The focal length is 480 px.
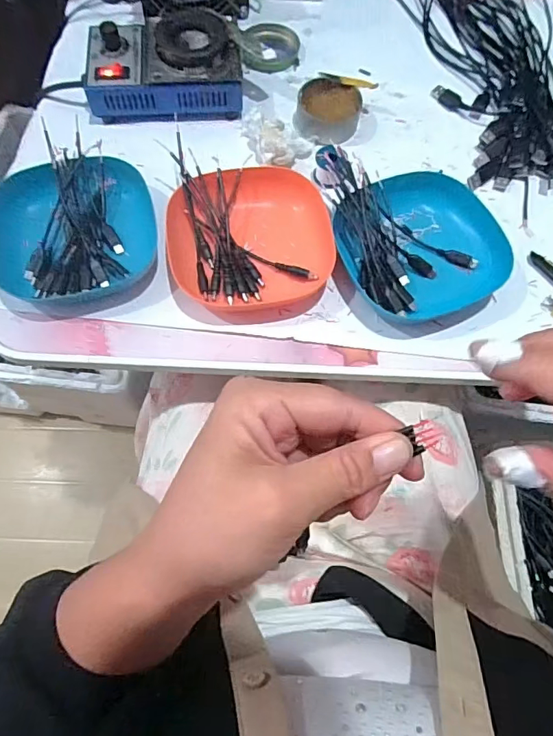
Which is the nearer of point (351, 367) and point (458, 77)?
point (351, 367)

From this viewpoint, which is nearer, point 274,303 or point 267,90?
point 274,303

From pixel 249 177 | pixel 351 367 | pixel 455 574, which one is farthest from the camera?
pixel 249 177

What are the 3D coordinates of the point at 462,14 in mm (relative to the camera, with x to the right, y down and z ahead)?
(216, -410, 556)

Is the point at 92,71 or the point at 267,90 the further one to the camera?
the point at 267,90

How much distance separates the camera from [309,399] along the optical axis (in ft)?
0.637

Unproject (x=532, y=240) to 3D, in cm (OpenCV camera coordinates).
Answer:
(23.8, -11.9, 44.6)

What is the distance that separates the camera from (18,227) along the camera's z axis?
41.6cm

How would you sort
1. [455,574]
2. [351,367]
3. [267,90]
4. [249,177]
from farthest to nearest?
[267,90] > [249,177] > [351,367] > [455,574]

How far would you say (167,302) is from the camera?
41.3 centimetres

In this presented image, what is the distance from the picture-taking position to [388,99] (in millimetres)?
512

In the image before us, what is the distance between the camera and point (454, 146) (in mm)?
488

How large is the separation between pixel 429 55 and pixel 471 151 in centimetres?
14.4

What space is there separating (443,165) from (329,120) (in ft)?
0.404

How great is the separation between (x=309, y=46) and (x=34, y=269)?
392 mm

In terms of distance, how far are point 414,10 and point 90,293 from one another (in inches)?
19.69

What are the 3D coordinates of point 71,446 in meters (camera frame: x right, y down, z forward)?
(-0.391, 0.150, 0.913)

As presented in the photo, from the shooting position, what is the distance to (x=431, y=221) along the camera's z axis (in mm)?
447

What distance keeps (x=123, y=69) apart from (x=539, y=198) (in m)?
0.421

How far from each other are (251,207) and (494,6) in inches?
15.90

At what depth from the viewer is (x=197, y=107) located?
0.480 m

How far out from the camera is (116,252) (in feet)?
1.390

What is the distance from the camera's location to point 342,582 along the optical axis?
35.6cm
